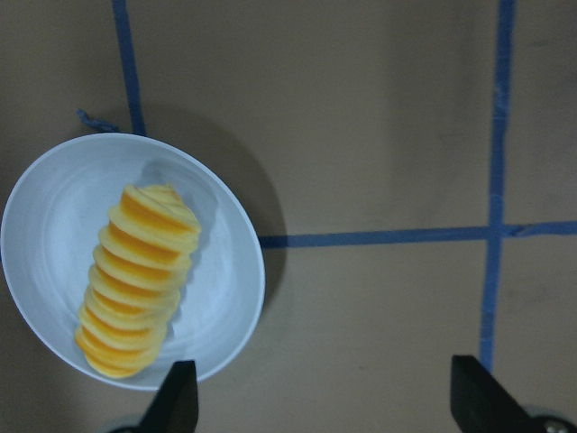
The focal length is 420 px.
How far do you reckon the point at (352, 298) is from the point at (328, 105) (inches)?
Approximately 5.7 in

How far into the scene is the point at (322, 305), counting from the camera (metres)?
Approximately 0.327 m

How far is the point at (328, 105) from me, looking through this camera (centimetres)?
Approximately 28.6 cm

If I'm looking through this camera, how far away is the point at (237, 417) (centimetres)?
Approximately 36.4 cm

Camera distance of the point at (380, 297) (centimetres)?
Approximately 32.0 cm

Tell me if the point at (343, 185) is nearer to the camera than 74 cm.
Yes

